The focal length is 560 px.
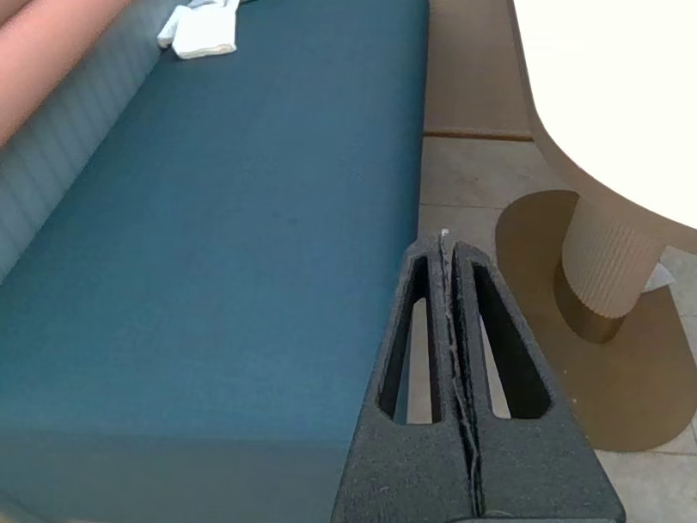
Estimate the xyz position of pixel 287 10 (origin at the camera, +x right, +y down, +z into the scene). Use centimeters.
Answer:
(-12.9, -53.7, 122.5)

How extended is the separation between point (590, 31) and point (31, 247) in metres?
0.703

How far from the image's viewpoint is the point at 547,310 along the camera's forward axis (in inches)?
47.62

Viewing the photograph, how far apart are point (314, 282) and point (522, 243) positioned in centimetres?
83.4

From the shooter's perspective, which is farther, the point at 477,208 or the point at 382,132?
the point at 477,208

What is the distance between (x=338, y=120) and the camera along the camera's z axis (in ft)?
3.016

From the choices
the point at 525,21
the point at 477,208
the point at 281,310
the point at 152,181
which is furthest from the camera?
the point at 477,208

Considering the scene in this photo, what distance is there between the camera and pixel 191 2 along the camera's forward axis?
4.137 ft

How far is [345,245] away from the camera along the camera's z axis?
0.720 metres

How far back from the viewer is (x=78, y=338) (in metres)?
0.639

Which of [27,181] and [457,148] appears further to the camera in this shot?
[457,148]

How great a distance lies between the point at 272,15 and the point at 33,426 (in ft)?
3.092

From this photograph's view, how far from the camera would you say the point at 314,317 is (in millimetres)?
641

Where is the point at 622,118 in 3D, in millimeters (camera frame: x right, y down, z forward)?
(211, -110, 417)

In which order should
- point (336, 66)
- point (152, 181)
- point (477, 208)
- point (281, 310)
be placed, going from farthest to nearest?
point (477, 208), point (336, 66), point (152, 181), point (281, 310)

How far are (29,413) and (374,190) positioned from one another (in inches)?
19.11

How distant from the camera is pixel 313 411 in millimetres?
560

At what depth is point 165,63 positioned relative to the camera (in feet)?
3.537

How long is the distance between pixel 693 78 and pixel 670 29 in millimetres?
91

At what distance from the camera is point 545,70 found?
1.528 ft

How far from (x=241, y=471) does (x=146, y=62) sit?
0.800 meters

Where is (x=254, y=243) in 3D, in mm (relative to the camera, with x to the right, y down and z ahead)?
(-119, -22, 730)
